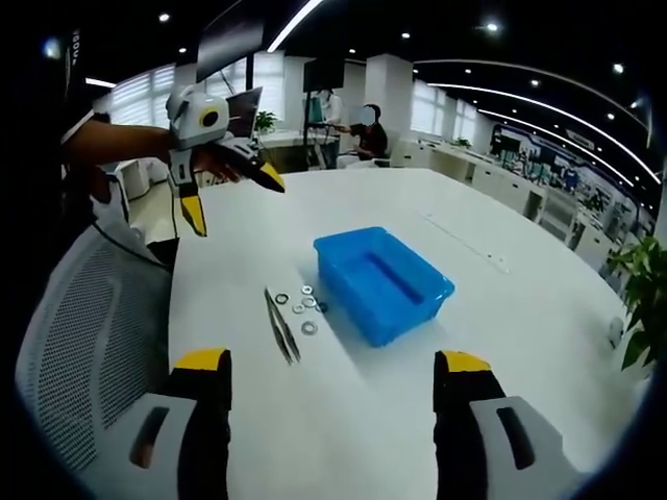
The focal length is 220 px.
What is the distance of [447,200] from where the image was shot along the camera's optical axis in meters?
0.68

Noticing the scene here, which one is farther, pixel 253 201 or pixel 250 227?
pixel 253 201

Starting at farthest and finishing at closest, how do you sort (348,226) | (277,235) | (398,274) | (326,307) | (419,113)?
(419,113)
(348,226)
(277,235)
(398,274)
(326,307)

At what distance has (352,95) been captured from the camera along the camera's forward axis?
370.1 cm

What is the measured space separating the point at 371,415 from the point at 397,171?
3.280ft

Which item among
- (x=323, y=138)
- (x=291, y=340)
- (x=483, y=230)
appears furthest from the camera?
(x=323, y=138)

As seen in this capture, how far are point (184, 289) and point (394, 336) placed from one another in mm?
301

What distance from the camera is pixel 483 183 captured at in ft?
6.84

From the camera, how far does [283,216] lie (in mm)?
486

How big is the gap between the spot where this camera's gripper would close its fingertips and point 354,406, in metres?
0.10

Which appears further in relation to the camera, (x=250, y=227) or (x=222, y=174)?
(x=250, y=227)

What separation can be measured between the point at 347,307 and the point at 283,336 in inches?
3.34

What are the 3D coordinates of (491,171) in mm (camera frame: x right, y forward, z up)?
(1795, 1953, 967)

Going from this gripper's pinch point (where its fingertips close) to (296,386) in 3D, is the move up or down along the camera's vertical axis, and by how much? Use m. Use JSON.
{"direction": "down", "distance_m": 0.068}

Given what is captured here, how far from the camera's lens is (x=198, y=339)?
213mm

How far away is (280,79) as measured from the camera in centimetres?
291.0

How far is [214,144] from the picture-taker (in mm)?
240

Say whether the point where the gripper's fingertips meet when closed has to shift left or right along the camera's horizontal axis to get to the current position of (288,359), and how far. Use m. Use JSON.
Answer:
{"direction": "left", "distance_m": 0.055}

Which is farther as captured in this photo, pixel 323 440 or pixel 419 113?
pixel 419 113

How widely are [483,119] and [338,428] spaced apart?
283.60 inches

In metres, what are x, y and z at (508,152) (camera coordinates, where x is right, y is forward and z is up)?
(3.403, 3.015, 2.026)

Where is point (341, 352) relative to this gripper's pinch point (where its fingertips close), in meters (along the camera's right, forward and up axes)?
(0.002, 0.099, -0.045)

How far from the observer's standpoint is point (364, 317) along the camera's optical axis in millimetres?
231

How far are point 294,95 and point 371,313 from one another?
423.1 centimetres

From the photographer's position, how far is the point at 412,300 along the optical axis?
29.2 centimetres

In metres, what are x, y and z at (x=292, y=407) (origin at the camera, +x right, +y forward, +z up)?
(-0.041, 0.167, -0.143)

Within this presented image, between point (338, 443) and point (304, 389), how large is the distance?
0.07 metres
